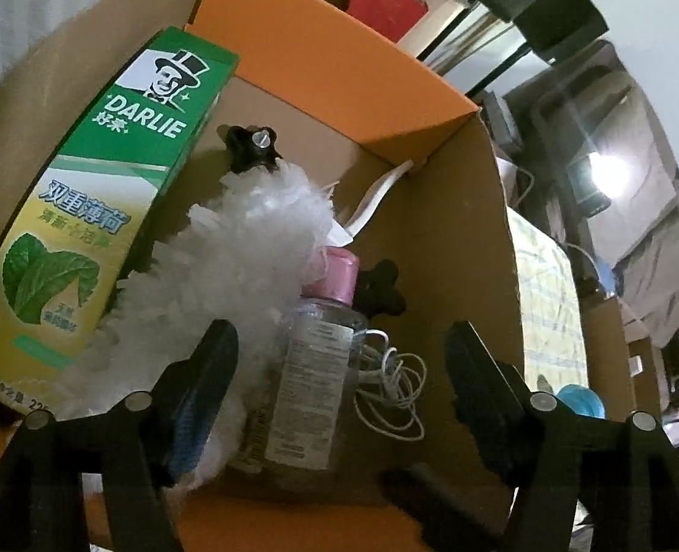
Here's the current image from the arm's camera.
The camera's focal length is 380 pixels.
- Which one is less deep in the scene, the point at column 410, row 456 or the duster at column 245, row 253? Reply in plain English.
- The duster at column 245, row 253 is nearer the lens.
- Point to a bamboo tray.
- I don't see a bamboo tray.
- Find a cardboard box and give the pixel.
- column 489, row 228
